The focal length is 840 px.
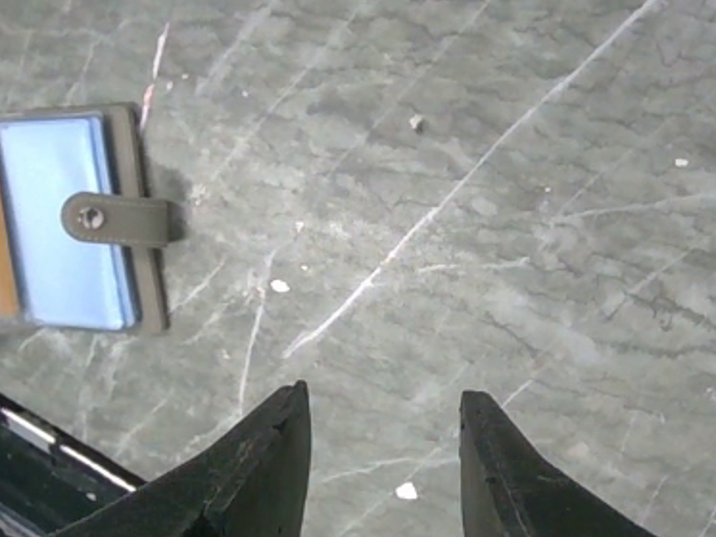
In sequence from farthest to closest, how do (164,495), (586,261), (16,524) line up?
(16,524)
(586,261)
(164,495)

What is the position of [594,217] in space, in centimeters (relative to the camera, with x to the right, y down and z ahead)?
(8.8, -1.9, 30.5)

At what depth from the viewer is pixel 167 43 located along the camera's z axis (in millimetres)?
358

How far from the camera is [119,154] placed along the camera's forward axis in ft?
1.229

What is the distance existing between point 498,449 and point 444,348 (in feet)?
0.774

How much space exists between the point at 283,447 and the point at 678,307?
226 millimetres

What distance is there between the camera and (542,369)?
1.076 feet

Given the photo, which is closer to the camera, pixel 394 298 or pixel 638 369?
pixel 638 369

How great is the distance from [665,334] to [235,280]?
184 millimetres

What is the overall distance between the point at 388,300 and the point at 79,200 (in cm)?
13.4

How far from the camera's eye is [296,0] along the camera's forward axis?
33.0cm

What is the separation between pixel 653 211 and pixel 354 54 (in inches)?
5.06

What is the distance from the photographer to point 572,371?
12.73 inches

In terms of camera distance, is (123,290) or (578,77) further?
(123,290)

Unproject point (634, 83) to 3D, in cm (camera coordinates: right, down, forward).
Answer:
(9.7, -6.5, 28.8)

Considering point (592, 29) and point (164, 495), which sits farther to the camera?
point (592, 29)

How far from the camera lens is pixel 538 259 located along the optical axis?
31.7cm

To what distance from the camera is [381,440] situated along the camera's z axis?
0.366 metres

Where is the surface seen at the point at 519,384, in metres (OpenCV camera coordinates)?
(0.066, 0.047, 0.334)

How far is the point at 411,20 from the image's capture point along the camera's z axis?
0.314 m

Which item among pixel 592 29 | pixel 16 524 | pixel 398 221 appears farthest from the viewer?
pixel 16 524

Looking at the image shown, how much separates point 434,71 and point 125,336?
7.84 inches

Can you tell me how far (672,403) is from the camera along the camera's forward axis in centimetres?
31.1
